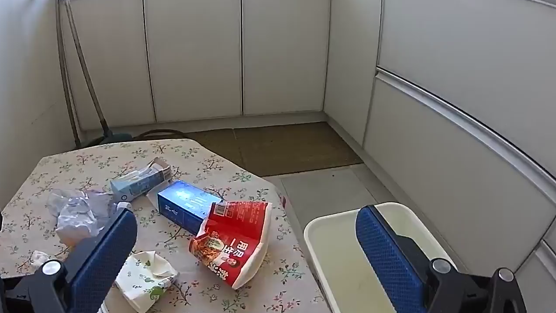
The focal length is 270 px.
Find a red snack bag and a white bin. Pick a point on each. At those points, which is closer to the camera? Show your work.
Red snack bag: pixel (230, 243), depth ≈ 35.6 cm
White bin: pixel (364, 312), depth ≈ 46.5 cm
Comparison: 35.6 < 46.5
Closer to the camera: red snack bag
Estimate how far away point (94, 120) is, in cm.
112.1
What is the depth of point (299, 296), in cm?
30.2
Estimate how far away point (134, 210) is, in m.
0.450
